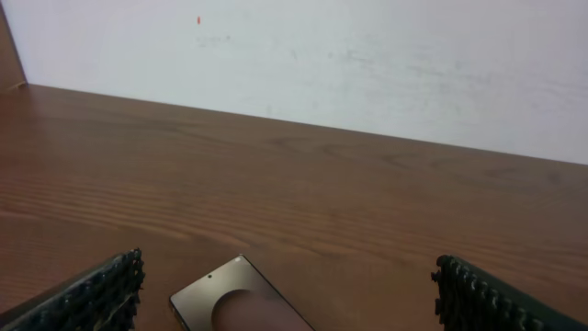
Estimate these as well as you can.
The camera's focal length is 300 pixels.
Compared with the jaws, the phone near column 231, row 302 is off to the left.
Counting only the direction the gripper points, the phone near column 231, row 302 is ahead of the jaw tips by 10 cm.
